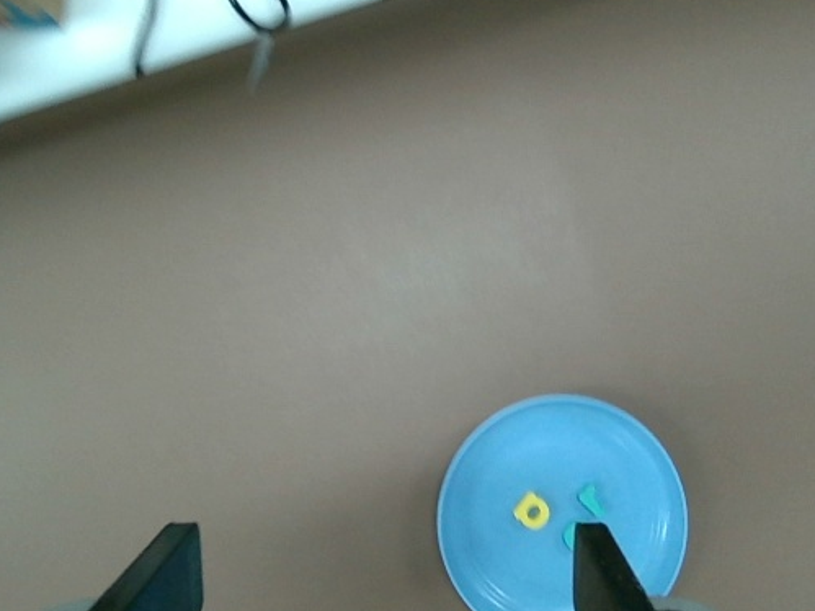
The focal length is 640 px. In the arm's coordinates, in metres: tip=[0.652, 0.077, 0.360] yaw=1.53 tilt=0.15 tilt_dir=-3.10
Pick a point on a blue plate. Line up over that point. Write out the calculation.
Blue plate: pixel (557, 461)
Where the gripper would land: (424, 398)
Gap right in the picture ~ 0.108 m
Gap up in the picture ~ -0.053 m
Picture right, in the arm's axes = (cos(yaw), sin(yaw)) = (cos(1.53), sin(1.53)) = (0.041, 0.999)
Picture up, in the arm's axes = (-sin(yaw), cos(yaw)) = (-0.999, 0.041)
Move = gap right * picture right + gap up * picture up = 0.108 * (0.041, 0.999) + (-0.053) * (-0.999, 0.041) = (0.057, 0.106) m
Target = tip + move = (0.652, 0.077) + (0.057, 0.106) = (0.709, 0.183) m
Length of the move = sqrt(0.057**2 + 0.106**2) = 0.120 m
Lined up before the move (within 0.02 m)? 0.120 >= 0.02, so no
